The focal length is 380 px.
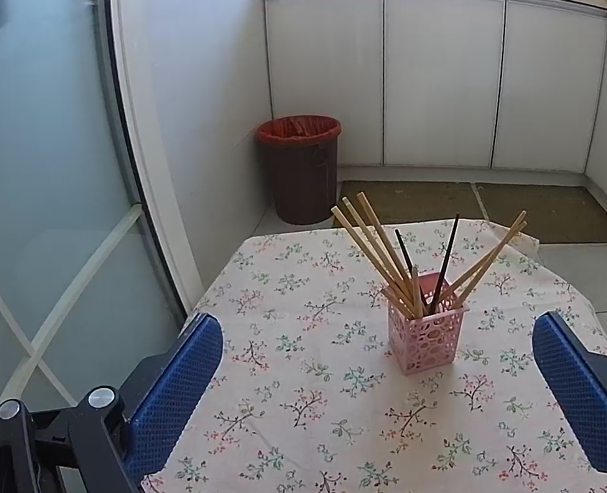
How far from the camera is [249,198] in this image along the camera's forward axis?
1192mm

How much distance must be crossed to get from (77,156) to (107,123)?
0.216 feet

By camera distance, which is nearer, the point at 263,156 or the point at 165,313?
the point at 165,313

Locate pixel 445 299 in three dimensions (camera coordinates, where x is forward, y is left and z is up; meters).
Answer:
(0.431, -0.166, -0.066)

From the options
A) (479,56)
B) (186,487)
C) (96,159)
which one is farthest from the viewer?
(479,56)

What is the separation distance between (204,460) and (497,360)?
1.244 feet

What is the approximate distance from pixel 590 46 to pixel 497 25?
0.361m

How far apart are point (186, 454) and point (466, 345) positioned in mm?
379

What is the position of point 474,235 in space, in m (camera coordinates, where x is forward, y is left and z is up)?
(0.640, -0.305, 0.016)

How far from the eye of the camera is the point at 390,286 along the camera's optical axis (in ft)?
1.443

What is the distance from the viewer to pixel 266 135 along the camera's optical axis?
3.611 ft

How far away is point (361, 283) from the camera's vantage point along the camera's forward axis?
1.951 ft

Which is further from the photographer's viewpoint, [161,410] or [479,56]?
[479,56]

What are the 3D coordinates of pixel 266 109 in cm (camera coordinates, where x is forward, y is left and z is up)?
(126.8, 14.0, 46.6)

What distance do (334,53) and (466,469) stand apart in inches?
47.52

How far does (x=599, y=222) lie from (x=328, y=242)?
3.394 ft

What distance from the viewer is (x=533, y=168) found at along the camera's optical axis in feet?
4.045

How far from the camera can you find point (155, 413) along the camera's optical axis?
0.267ft

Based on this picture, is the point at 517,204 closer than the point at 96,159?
No

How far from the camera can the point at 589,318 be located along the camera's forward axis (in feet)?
1.472

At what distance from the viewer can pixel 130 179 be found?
1.521ft

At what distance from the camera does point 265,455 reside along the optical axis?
38.0 centimetres

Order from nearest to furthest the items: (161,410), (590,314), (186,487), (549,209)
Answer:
(161,410)
(186,487)
(590,314)
(549,209)
